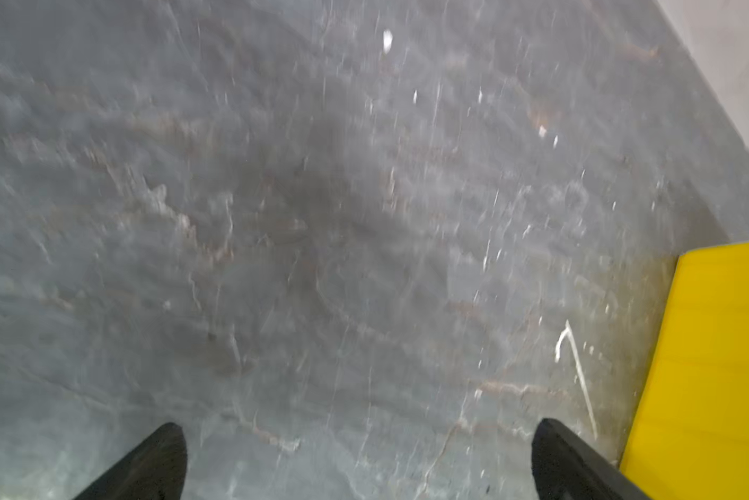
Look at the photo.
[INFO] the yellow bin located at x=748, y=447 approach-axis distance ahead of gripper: 6.0 cm
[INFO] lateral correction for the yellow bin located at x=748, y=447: right
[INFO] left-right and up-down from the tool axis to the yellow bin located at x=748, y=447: 20.6 cm to the right and 8.2 cm down
